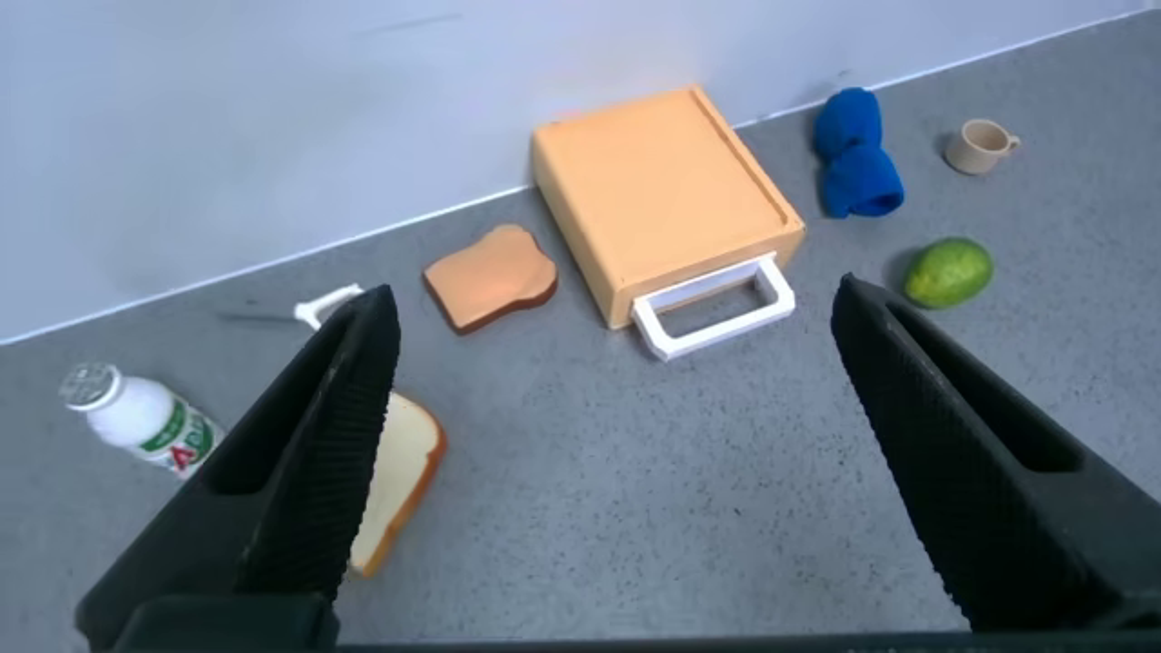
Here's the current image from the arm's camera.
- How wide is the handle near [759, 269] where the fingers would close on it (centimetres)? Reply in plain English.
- Somewhere near 6.2 cm.
